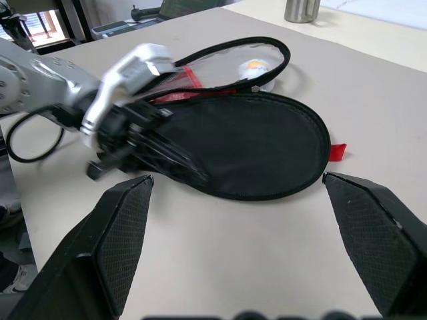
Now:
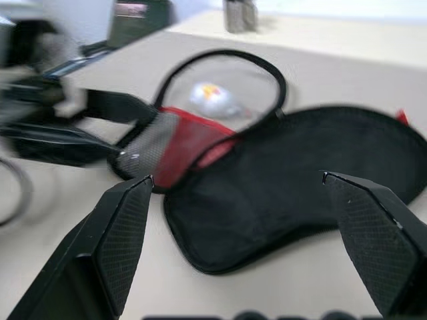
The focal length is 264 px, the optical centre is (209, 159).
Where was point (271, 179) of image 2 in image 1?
[308, 165]
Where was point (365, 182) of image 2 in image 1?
on the gripper
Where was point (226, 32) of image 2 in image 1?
[284, 20]
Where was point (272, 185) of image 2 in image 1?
[308, 171]
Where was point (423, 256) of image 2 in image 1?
on the gripper
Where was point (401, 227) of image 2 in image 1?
on the gripper
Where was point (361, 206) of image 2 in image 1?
on the gripper
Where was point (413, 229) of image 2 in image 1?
on the gripper
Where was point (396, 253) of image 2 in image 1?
on the gripper
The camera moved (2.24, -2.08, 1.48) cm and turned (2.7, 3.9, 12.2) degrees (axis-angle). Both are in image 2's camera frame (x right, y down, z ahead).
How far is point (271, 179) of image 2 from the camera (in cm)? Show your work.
Same point in image 1: (308, 165)
Lens distortion: small
With the camera's turn undone = (308, 165) rotated by (-2.7, -3.9, -12.2) degrees = (288, 158)
Parallax in y = 158 - 179 = -21 px
Pixels from centre = 158 - 159 = -1 px
Depth = (focal length * move down - pixels from centre * move ahead) / parallax = (264 * (-2.08) - (-1) * 1.48) / (-21) = (-549.12 - (-1.48)) / (-21) = -547.64 / (-21) = 26.1 cm
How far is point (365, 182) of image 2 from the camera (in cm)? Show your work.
Same point in image 1: it moves with the camera, so can't triangulate
Depth: about 8.4 cm
